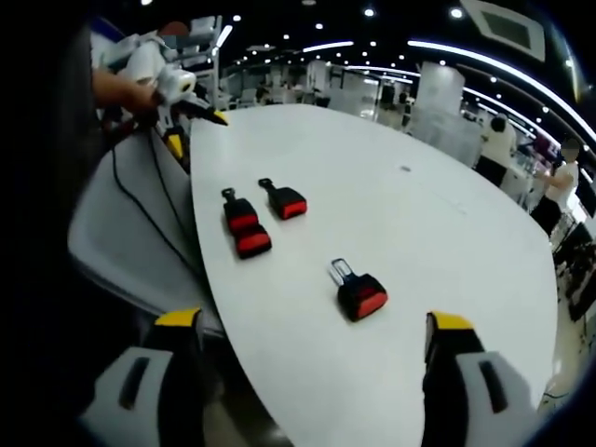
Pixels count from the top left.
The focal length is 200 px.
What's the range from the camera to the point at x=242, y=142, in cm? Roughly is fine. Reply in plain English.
The camera sees the point at x=242, y=142 at a depth of 66 centimetres.
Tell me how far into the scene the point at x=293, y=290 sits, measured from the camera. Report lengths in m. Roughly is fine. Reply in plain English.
The distance between the lens and the point at x=293, y=290 is 0.24 metres.
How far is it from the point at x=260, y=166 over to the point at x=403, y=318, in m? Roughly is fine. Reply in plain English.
As the crow flies, the point at x=260, y=166 to the point at x=403, y=318 is 0.48 metres.
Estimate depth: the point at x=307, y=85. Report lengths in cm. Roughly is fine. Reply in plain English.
In camera coordinates, the point at x=307, y=85 has a depth of 403 centimetres.
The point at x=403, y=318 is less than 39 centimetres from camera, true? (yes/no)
yes
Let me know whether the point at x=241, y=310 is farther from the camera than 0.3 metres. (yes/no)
no
